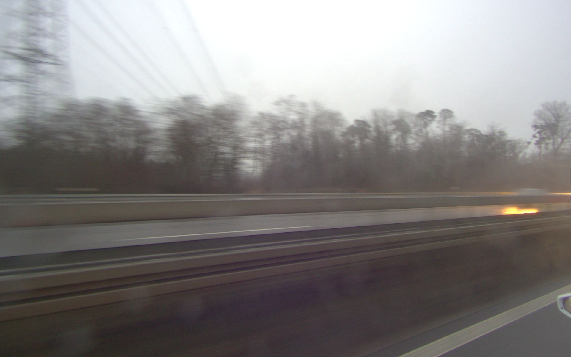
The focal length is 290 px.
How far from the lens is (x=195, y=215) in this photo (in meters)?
3.05

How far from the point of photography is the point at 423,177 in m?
57.4

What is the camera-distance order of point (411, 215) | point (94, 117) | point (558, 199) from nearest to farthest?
point (411, 215) → point (558, 199) → point (94, 117)

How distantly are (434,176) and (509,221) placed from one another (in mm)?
57118

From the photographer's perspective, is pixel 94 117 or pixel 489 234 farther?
pixel 94 117

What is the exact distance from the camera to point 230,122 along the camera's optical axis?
32760 mm

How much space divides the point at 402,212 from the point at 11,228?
195 inches

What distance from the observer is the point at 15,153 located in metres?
22.0

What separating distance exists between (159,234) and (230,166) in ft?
106

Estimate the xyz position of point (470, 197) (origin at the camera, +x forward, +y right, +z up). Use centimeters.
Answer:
(575, 359, -31)

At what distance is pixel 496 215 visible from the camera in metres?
7.37

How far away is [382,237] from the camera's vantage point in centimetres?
414

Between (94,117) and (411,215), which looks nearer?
(411,215)

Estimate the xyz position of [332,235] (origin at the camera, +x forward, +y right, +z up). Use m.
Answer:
(3.82, 0.59, -0.69)

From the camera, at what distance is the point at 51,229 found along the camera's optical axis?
7.78 ft

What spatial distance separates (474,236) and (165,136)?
27.1 metres

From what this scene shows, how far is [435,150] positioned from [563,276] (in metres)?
59.4

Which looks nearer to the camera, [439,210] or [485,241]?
[439,210]

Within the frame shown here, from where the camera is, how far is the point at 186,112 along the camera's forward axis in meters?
28.7

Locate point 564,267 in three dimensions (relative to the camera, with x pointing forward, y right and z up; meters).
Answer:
(5.30, 5.02, -1.50)

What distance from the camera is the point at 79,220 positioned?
252cm

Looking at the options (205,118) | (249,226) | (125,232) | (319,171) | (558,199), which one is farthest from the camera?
(319,171)

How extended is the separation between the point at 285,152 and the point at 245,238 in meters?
64.3
